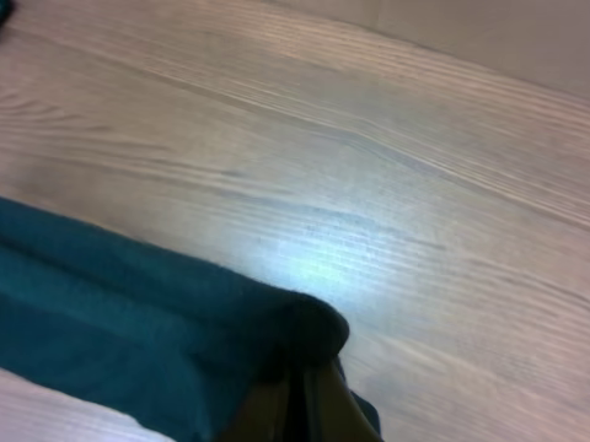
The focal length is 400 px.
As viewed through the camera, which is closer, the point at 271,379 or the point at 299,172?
the point at 271,379

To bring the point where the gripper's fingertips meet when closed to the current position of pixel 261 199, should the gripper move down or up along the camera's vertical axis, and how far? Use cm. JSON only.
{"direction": "up", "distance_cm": 6.1}

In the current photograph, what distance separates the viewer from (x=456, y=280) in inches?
18.44

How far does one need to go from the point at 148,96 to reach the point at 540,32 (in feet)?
1.593

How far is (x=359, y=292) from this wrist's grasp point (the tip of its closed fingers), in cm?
38.4

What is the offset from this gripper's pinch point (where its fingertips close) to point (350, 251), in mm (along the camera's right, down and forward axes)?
(67, 2, 384)

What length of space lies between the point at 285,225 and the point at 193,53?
27.4cm

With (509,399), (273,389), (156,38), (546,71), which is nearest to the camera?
(273,389)

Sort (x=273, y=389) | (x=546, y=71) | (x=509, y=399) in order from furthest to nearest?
1. (x=546, y=71)
2. (x=509, y=399)
3. (x=273, y=389)

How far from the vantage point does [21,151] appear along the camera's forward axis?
516mm

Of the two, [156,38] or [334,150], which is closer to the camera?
[334,150]

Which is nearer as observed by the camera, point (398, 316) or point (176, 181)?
point (398, 316)

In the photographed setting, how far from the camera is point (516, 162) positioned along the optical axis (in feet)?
1.639

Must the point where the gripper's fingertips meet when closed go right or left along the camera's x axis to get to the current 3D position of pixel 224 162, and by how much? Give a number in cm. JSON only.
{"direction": "left", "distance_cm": 9.0}

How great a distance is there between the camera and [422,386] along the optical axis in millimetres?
443

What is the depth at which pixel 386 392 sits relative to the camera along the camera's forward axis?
1.453ft

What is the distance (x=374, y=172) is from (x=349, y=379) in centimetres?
24.8

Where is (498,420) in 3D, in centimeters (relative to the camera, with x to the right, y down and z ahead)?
(22.3, 21.9, 43.4)

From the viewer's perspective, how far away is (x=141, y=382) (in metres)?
0.439

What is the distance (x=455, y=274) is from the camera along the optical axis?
470 millimetres

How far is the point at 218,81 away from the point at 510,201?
40.6cm

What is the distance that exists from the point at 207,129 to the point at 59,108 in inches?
8.01

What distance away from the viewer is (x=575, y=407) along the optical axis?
435 mm

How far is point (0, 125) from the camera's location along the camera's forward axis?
0.525 metres

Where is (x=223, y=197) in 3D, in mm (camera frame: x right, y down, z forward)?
(-89, -30, 497)

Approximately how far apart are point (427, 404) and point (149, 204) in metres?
0.401

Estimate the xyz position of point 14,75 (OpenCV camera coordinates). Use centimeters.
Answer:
(-38.5, -20.0, 54.2)
